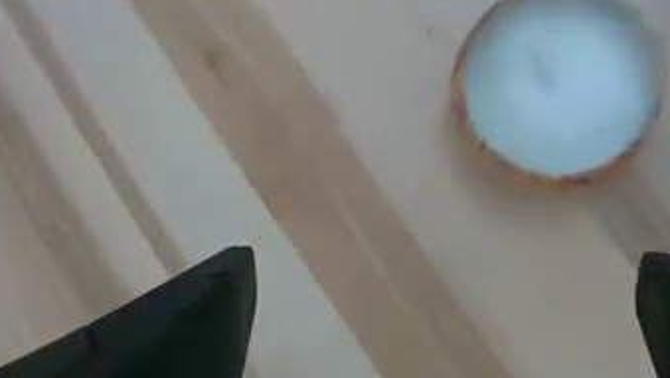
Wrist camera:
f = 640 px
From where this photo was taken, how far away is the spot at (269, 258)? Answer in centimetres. 23.4 cm
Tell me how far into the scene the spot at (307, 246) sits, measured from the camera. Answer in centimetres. 23.1 cm
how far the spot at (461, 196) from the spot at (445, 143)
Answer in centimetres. 1.9 cm
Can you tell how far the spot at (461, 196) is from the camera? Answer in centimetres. 22.0 cm
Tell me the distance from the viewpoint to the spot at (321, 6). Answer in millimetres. 237 mm
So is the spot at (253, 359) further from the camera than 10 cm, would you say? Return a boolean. True
